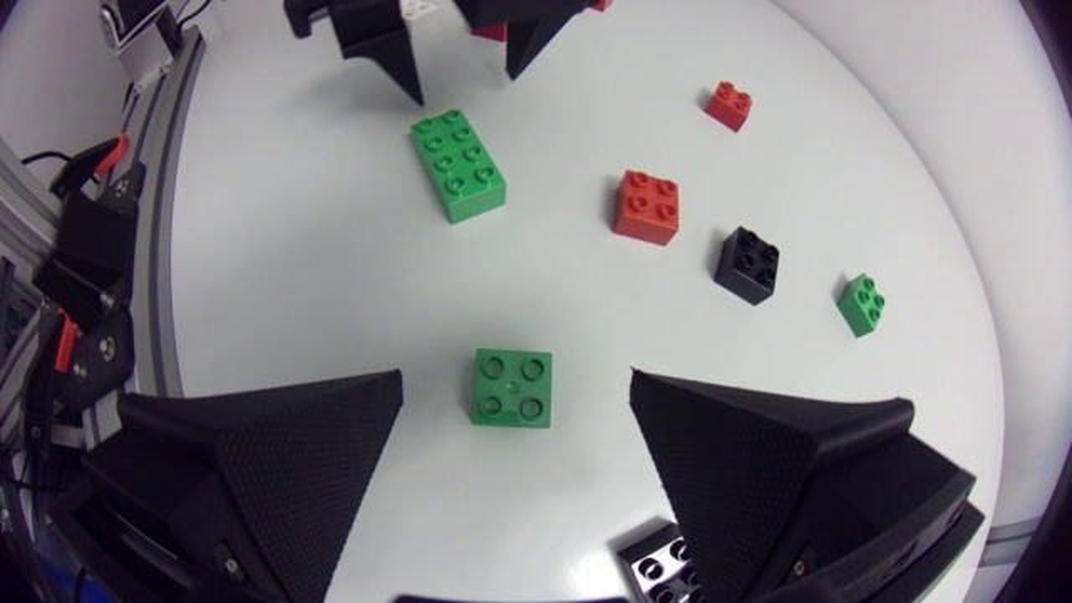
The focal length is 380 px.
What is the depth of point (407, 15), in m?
0.250
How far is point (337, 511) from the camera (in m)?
0.069
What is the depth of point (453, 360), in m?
0.169
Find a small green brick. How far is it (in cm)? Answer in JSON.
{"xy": [463, 173], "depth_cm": 18.6}
